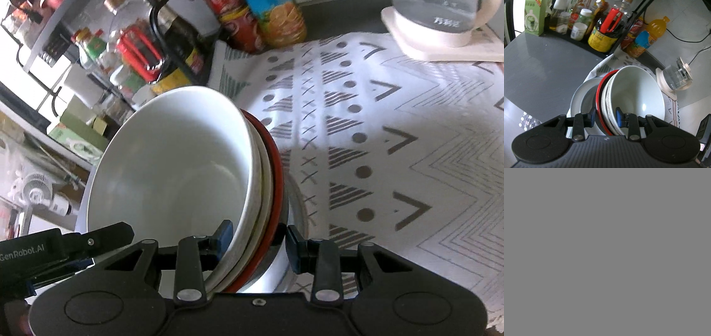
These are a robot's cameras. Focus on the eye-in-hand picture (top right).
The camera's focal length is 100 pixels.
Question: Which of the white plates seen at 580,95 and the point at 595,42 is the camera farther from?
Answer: point at 595,42

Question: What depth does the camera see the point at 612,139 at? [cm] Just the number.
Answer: 5.8

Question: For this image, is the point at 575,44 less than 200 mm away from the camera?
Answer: Nope

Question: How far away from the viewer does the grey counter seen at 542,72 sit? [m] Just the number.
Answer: 0.250

